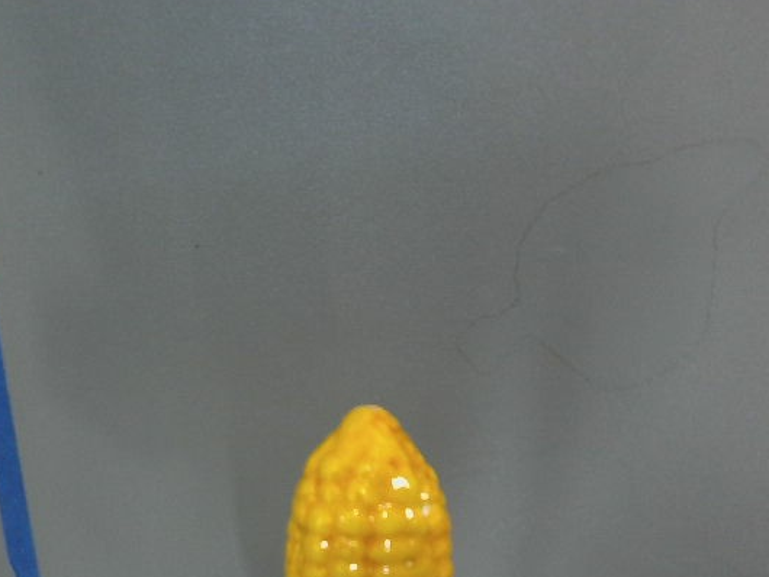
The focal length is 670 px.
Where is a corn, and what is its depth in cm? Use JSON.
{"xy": [367, 550], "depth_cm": 13.5}
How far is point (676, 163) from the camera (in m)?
0.205
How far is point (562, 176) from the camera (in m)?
0.207
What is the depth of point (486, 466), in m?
0.219
